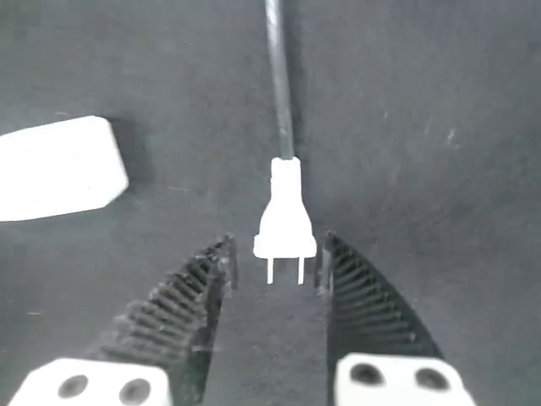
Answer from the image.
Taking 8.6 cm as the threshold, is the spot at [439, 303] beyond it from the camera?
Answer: yes
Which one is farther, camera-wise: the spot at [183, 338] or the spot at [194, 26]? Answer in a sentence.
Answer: As for the spot at [183, 338] and the spot at [194, 26], the farther away is the spot at [194, 26].
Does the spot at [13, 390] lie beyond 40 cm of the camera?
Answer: no
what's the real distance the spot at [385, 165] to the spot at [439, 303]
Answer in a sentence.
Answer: The vector from the spot at [385, 165] to the spot at [439, 303] has a length of 7.2 cm.
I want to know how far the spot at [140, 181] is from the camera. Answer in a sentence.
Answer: In camera coordinates, the spot at [140, 181] has a depth of 15.1 cm.
